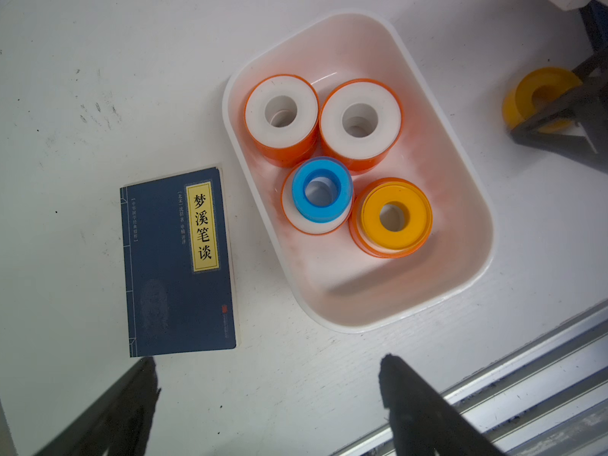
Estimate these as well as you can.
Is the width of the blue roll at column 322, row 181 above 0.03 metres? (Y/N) Y
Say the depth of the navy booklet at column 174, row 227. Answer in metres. 0.290 metres
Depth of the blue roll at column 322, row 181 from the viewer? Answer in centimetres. 24.3 centimetres
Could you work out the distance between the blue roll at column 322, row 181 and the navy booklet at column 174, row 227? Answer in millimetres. 170 millimetres
